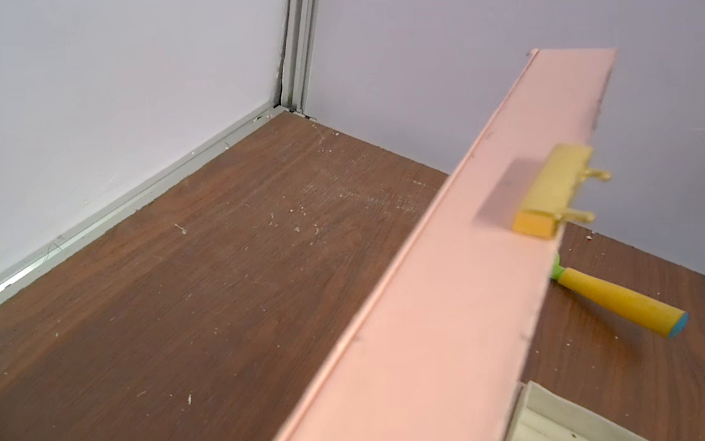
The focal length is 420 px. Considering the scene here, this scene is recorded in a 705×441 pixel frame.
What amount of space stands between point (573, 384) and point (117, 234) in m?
0.442

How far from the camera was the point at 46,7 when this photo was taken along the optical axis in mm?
329

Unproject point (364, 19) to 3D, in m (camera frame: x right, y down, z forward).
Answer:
(0.007, -0.239, 0.628)

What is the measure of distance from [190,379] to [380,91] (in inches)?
18.94

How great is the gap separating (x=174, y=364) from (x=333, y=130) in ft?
1.367

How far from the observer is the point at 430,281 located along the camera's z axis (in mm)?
92

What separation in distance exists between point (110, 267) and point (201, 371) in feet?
0.476

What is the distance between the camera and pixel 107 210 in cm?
42.8

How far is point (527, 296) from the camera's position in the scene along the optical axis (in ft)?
0.296

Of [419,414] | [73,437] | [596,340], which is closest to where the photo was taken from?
[419,414]

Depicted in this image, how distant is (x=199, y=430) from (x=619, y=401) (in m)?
0.345

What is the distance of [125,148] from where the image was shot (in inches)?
17.46

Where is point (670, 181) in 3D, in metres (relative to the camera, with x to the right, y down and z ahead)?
(0.346, -0.032, 0.571)

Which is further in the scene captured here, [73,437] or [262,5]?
[262,5]

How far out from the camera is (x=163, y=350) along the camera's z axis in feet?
1.033

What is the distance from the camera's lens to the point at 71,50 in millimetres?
359

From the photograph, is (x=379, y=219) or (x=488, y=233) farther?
(x=379, y=219)

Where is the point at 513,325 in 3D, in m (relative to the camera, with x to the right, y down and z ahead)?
(0.029, 0.019, 0.085)

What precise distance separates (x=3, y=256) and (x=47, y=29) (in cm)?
19.0

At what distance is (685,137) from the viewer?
0.549m

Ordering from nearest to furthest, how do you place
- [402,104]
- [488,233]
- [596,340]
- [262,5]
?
[488,233], [596,340], [262,5], [402,104]

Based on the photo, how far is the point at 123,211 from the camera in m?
0.432

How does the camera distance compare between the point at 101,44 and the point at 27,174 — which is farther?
the point at 101,44
